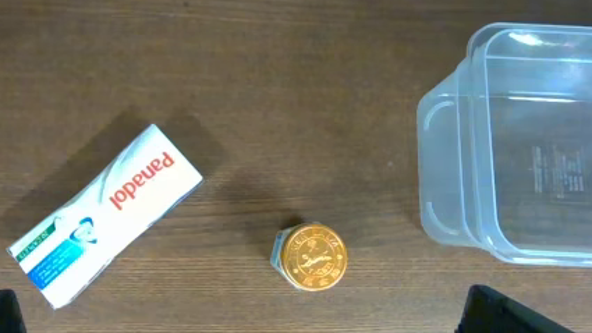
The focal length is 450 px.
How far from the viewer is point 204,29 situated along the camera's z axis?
0.339 m

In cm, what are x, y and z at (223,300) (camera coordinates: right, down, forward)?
(-5.0, 9.2, 31.0)

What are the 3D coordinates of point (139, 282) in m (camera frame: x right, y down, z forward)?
(-0.107, 0.079, 0.302)

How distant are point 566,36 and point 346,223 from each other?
0.177 meters

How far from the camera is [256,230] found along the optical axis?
12.66 inches

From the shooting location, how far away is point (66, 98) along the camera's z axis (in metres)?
0.313

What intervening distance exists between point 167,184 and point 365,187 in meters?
0.144

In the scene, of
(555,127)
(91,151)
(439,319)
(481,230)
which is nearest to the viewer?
(481,230)

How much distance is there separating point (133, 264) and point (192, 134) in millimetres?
100

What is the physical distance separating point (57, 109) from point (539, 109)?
0.367m

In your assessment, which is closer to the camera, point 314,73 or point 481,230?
point 481,230

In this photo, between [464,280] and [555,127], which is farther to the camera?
[555,127]

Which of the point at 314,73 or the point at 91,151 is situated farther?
the point at 314,73

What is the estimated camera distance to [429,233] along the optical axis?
34.1 cm

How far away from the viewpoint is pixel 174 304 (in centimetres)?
30.4

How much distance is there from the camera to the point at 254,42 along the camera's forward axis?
344 mm

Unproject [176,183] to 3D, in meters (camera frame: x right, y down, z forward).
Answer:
(-0.078, 0.011, 0.289)

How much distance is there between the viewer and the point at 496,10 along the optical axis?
38.3 cm

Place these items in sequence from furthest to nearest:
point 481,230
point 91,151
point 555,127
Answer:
point 555,127 > point 91,151 > point 481,230

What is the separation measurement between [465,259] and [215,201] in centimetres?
18.7

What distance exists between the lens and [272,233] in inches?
12.73

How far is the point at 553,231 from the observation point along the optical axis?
0.359 metres

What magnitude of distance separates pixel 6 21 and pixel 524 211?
1.358 ft
